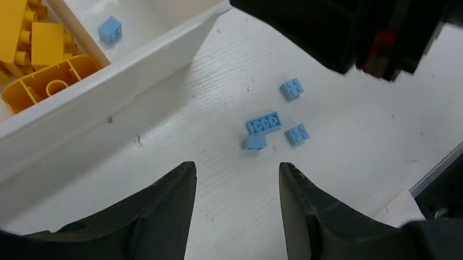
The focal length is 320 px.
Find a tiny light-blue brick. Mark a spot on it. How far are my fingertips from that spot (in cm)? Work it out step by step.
Where the fingertips would meet: at (241, 169), depth: about 14.9 cm
Tiny light-blue brick: at (262, 125), depth: about 29.3 cm
Forward = object depth - fingertip depth = 29.3 - 14.9 = 14.4 cm
Right of the fingertips: about 1.4 cm
Down from the fingertips: about -2.5 cm
Straight-line distance = sqrt(forward^2 + right^2 + down^2) = sqrt(14.4^2 + 1.4^2 + (-2.5)^2) = 14.7 cm
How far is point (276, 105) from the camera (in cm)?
30.6
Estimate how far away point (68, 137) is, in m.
0.23
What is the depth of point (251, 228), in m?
0.27
